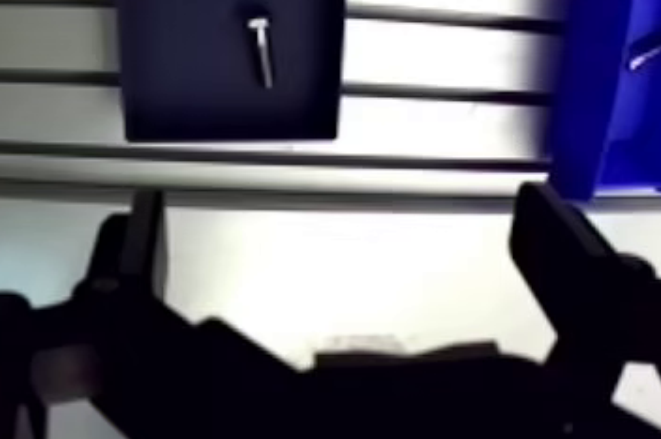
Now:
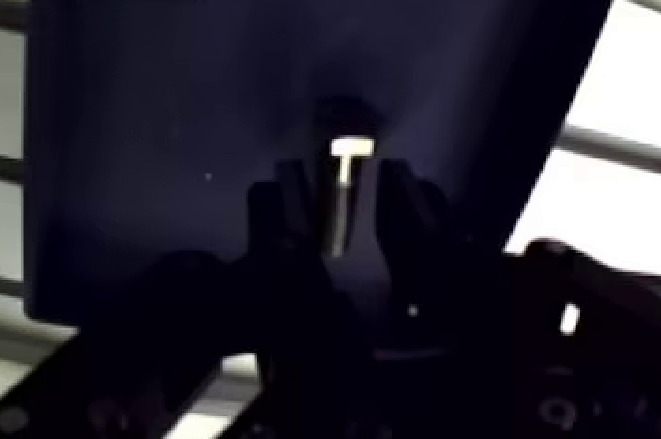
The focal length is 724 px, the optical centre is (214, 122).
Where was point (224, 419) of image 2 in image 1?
[241, 214]
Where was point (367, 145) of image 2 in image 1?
[264, 21]
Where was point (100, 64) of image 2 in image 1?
[146, 13]
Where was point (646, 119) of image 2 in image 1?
out of view
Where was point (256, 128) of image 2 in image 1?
[220, 31]
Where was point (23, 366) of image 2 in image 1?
[125, 202]
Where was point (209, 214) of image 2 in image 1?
[208, 81]
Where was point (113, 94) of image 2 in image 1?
[154, 26]
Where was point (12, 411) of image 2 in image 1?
on the gripper
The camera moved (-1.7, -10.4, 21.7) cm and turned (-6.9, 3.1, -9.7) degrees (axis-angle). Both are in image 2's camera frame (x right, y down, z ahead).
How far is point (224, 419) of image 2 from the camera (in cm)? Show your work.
Match in image 1: (241, 214)
Lens distortion: too large to triangulate
Estimated depth ≈ 24.7 cm
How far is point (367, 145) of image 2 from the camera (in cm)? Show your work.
Match in image 1: (264, 21)
Lens distortion: small
Without the rotation = (264, 21) rotated by (6.9, -3.1, 9.7) degrees = (250, -62)
Disparity in y = -62 - 145 = -207 px
Pixels from centre = -62 - 122 = -184 px
Depth = (focal length * move down - pixels from centre * move ahead) / disparity = (724 * (-10.4) - (-184) * 21.7) / (-207) = (-7529.6 - (-3992.8)) / (-207) = -3536.8 / (-207) = 17.1 cm
